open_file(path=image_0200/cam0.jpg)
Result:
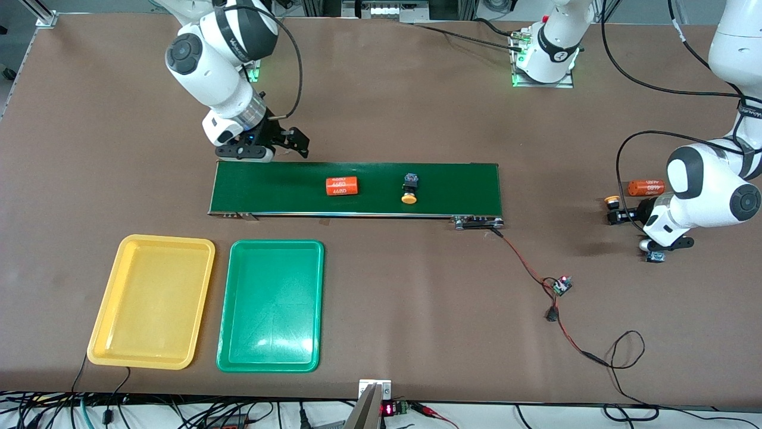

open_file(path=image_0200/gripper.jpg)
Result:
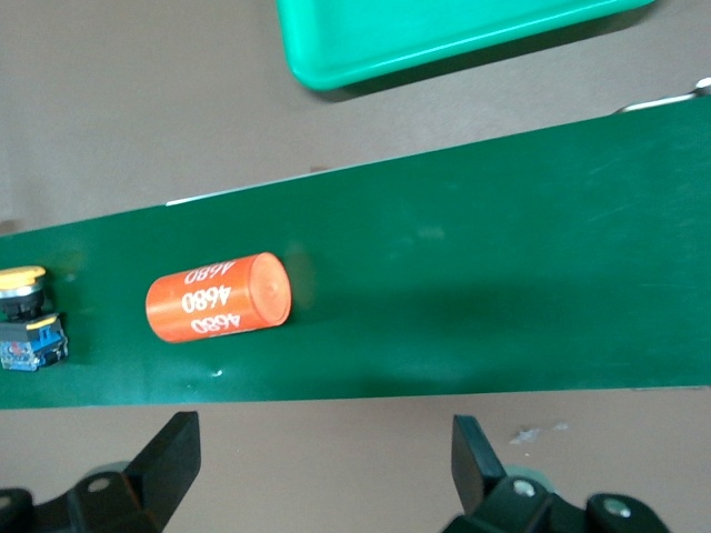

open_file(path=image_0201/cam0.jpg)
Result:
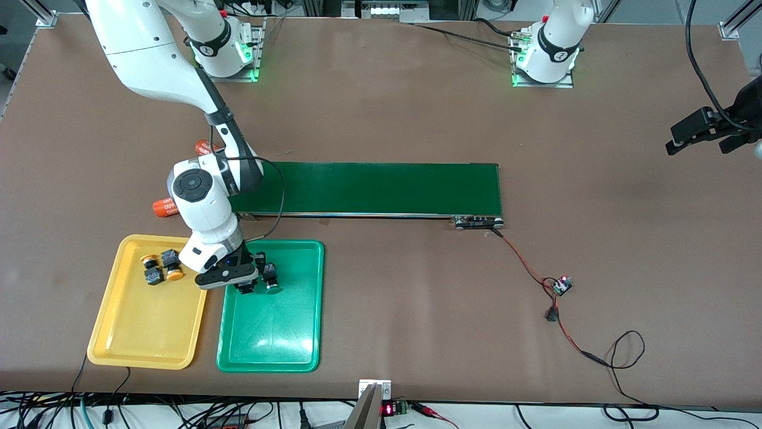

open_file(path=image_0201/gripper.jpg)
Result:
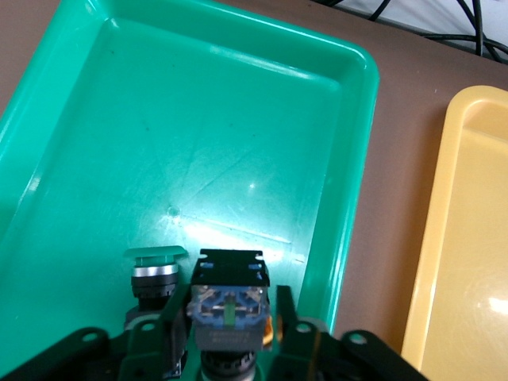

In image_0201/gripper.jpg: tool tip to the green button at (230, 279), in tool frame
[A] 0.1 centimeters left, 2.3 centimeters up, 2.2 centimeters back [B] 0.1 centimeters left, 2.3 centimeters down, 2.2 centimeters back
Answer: [A]
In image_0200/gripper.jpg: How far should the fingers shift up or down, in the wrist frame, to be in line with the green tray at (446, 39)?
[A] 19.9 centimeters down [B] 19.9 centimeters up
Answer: [B]
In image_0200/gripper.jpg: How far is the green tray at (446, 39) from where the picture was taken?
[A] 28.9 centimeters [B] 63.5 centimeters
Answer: [A]
